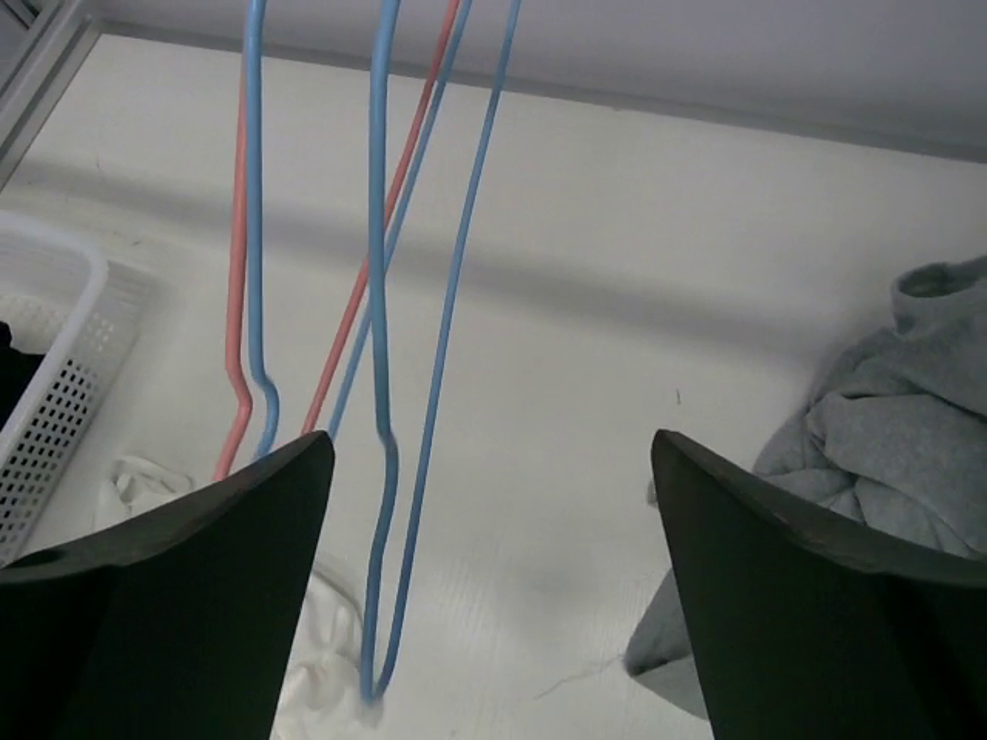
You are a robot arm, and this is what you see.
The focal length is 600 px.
Q1. how far away is the grey garment at x=885, y=446 from the camera in this shot
A1. 15.2 inches.

Q2. The white garment at x=320, y=705 sits on which side of the fingers, left or right?
A2. Left.

Q3. The grey garment at x=885, y=446 — left of the gripper or not?
A3. No.

